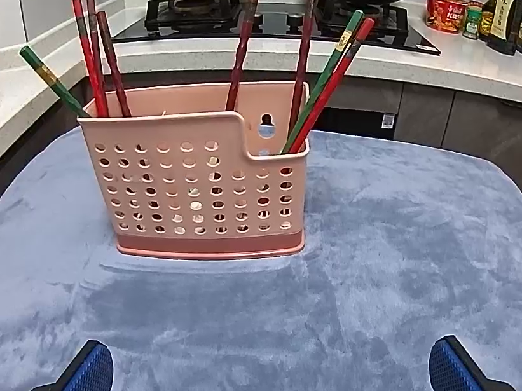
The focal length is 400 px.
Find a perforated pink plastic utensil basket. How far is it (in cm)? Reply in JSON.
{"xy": [190, 176], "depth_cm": 31.3}
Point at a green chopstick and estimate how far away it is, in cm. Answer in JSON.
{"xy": [27, 52], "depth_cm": 22.3}
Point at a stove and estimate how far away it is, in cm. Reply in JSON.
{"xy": [214, 15], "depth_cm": 89.7}
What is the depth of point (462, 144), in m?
0.827
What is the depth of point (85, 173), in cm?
47.3
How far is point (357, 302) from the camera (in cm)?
32.1
